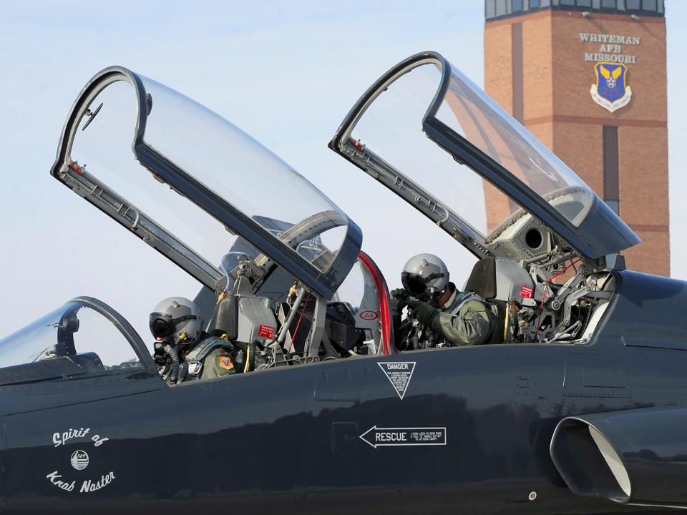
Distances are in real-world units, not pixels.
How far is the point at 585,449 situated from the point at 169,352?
3044mm

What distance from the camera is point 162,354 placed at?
14523 millimetres

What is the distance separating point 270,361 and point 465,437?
154 centimetres

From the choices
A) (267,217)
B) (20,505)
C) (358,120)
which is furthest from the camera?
(358,120)

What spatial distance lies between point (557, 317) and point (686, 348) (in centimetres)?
122

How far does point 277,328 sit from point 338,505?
7.64 ft

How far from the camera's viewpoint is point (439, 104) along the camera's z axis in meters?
14.7

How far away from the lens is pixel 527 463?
13.9 metres

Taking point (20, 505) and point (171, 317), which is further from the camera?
point (171, 317)

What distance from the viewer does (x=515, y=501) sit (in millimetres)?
13922

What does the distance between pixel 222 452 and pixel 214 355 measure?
4.73 ft

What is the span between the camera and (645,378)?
14789 millimetres

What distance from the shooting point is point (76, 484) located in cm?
1198

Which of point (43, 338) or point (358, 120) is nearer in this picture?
point (43, 338)

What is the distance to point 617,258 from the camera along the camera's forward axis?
15.6m

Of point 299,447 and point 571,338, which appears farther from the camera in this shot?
point 571,338

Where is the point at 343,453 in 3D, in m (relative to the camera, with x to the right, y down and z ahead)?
(0.00, 1.30, 13.10)

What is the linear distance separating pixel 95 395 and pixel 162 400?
1.40 feet

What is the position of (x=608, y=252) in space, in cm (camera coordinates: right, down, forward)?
(207, -4, 1543)

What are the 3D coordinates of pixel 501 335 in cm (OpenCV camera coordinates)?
(123, 61, 1543)

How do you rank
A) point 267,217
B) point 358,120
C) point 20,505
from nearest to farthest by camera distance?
1. point 20,505
2. point 267,217
3. point 358,120

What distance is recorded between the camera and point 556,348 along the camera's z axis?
47.2 ft

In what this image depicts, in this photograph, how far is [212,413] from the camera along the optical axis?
1260 cm
